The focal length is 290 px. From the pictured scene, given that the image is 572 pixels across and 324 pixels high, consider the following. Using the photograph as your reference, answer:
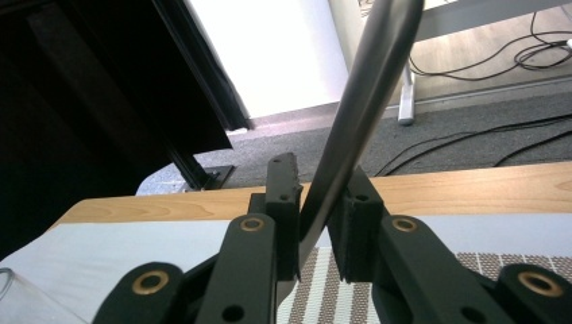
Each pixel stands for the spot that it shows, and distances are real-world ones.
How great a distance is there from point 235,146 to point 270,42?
680mm

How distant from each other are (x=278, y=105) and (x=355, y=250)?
1843 mm

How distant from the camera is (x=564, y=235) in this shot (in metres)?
0.19

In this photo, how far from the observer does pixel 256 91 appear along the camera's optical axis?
185.6cm

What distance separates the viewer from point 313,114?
1807 mm

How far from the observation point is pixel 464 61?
5.356 feet

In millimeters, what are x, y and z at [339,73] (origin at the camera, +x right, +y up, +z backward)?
(298, 480, -1607)

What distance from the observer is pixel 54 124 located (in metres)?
1.15

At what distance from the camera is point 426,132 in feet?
4.23

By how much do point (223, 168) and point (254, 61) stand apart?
2.141ft

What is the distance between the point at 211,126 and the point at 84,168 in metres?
0.57

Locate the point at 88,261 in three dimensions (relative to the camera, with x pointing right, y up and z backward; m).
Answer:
(-0.252, -0.128, -0.372)

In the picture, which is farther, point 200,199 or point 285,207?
point 200,199

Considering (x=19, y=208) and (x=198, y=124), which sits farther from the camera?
(x=198, y=124)

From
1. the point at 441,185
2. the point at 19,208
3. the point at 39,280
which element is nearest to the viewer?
the point at 441,185

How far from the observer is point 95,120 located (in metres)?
1.30

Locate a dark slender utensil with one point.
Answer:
(351, 115)

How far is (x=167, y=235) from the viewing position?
0.35m
